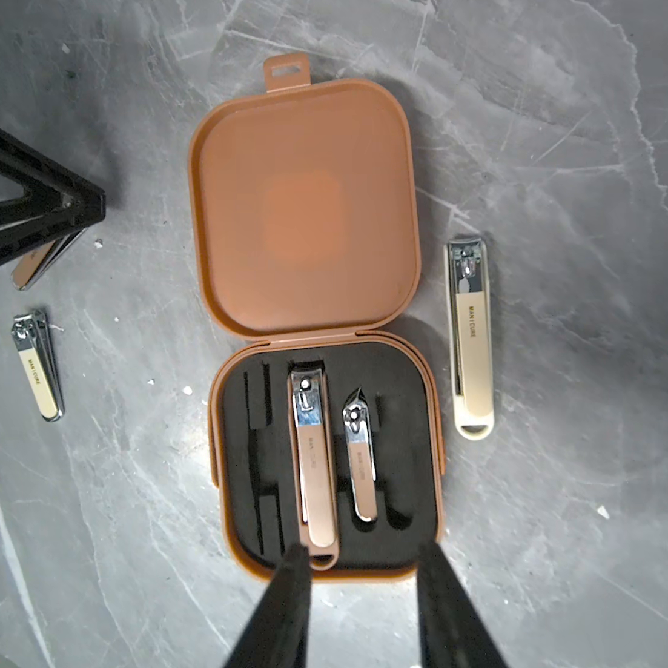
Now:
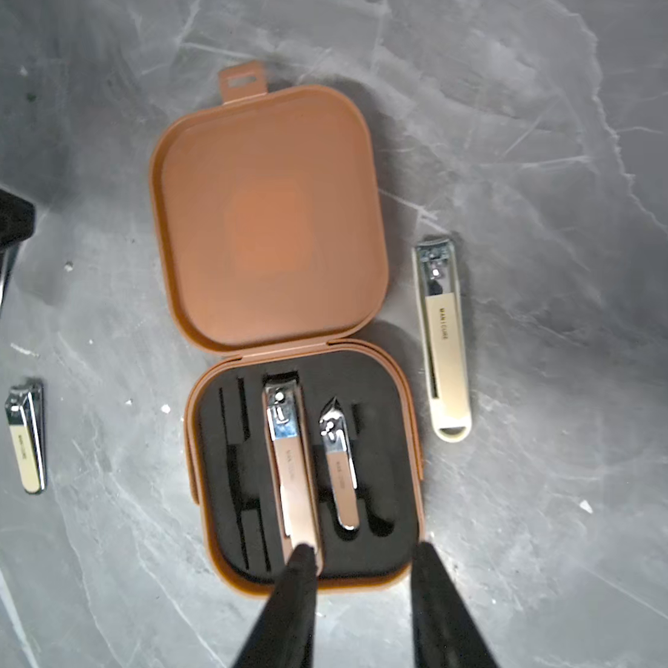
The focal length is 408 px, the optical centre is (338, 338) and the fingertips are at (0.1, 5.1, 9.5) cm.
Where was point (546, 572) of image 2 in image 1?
[559, 576]
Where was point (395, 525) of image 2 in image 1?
[412, 520]
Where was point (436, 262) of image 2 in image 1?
[469, 260]
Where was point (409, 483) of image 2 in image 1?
[430, 479]
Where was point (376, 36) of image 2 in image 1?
[419, 34]
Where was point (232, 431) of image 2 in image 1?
[254, 416]
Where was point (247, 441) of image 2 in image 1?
[269, 427]
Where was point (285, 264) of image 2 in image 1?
[318, 253]
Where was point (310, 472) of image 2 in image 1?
[331, 461]
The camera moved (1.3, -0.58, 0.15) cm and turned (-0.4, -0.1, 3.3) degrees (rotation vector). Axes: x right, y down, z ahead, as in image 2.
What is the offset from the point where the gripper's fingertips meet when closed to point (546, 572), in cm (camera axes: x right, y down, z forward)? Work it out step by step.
Match in image 1: (559, 576)
Lens distortion: small
Without the rotation = (559, 576) rotated by (0.4, 0.1, -3.3) degrees = (572, 559)
Shift in x = 572 - 546 = 26 px
Pixels from centre = 572 - 338 = 234 px
Depth = (focal length * move right - pixels from centre * move ahead) / shift = (408 * 1.3 - 234 * 0.15) / 26 = (530.4 - 35.1) / 26 = 495.3 / 26 = 19.1 cm
Right of the camera ≈ 9.7 cm
Down from the camera ≈ 10.3 cm
From the fingertips = (right, down, depth) - fingertips = (9.7, 10.3, 19.1) - (0.1, 5.1, 9.5) = (9.6, 5.2, 9.6) cm
Is that point where the fingertips would close? no
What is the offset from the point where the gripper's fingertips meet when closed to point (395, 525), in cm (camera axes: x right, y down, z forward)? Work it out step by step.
Match in image 1: (412, 520)
Lens distortion: small
Without the rotation = (412, 520) rotated by (0.4, 0.1, -3.3) degrees = (423, 512)
Shift in x = 423 - 395 = 28 px
Pixels from centre = 423 - 338 = 85 px
Depth = (focal length * move right - pixels from centre * move ahead) / shift = (408 * 1.3 - 85 * 0.15) / 28 = (530.4 - 12.75) / 28 = 517.65 / 28 = 18.5 cm
Right of the camera ≈ 2.6 cm
Down from the camera ≈ 7.9 cm
From the fingertips = (right, down, depth) - fingertips = (2.6, 7.9, 18.5) - (0.1, 5.1, 9.5) = (2.5, 2.8, 9.0) cm
Is that point where the fingertips would close? no
